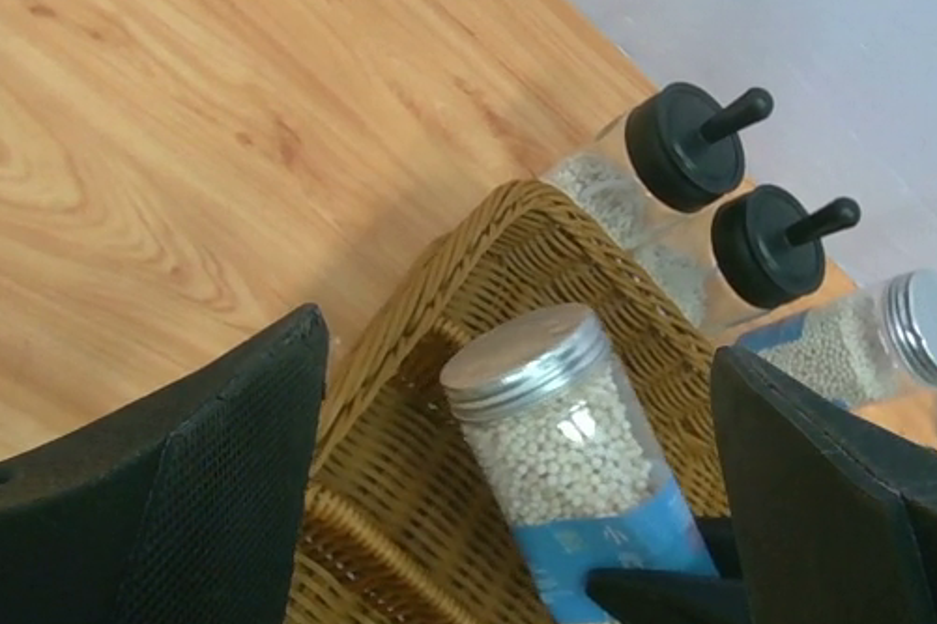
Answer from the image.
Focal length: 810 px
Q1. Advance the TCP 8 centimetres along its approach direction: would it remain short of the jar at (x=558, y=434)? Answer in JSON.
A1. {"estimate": false}

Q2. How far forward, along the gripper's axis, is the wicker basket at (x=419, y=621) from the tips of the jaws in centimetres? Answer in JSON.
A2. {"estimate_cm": 0.6}

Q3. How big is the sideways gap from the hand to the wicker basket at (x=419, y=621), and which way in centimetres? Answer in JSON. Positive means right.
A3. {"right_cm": -4.1}

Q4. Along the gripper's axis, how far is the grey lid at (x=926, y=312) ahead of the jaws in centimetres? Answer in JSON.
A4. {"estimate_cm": 14.9}

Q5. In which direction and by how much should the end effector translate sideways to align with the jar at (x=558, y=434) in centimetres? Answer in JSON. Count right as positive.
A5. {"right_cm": 0.9}

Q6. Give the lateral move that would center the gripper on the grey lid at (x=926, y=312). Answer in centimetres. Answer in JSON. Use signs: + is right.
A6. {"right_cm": 18.8}

